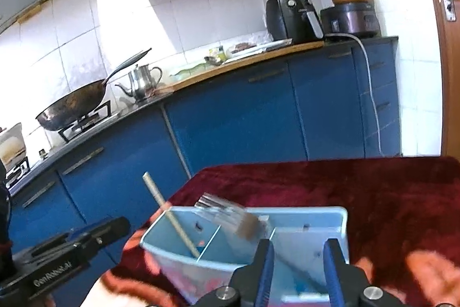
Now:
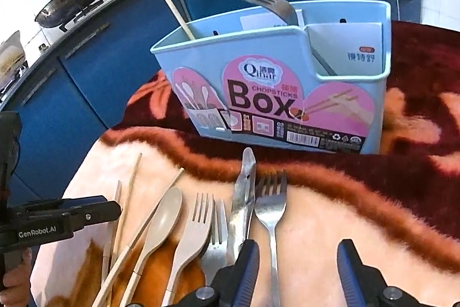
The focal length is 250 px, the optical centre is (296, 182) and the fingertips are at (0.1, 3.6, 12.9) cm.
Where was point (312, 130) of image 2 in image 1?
out of view
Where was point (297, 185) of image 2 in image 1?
out of view
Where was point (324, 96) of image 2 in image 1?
out of view
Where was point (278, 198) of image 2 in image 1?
out of view
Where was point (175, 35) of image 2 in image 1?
[162, 223]
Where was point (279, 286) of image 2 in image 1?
out of view
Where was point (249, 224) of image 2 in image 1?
out of view
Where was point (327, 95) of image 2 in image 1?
out of view
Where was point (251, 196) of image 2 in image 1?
out of view
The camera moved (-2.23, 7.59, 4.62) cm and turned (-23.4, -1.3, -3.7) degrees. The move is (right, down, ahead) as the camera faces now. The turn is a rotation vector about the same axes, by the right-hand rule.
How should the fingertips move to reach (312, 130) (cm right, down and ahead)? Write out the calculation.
Match in image 1: out of view, so can't triangulate
Estimated depth ≈ 18.7 cm
Right of the camera = (x - centre x) · depth / focal length = (312 - 296) · 18.7 / 250 = 1.2 cm
Down from the camera = (y - centre y) · depth / focal length = (130 - 182) · 18.7 / 250 = -3.9 cm
Offset = (right, down, depth) - fingertips = (1.2, -3.9, 18.7) - (0.1, 3.6, 12.9) = (1.1, -7.5, 5.8) cm
Between the fingers? no
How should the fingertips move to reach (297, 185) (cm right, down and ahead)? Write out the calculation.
Match in image 1: out of view, so can't triangulate
Estimated depth ≈ 18.6 cm
Right of the camera = (x - centre x) · depth / focal length = (297 - 296) · 18.6 / 250 = 0.1 cm
Down from the camera = (y - centre y) · depth / focal length = (185 - 182) · 18.6 / 250 = 0.2 cm
Offset = (right, down, depth) - fingertips = (0.1, 0.2, 18.6) - (0.1, 3.6, 12.9) = (0.0, -3.4, 5.7) cm
Between the fingers? no
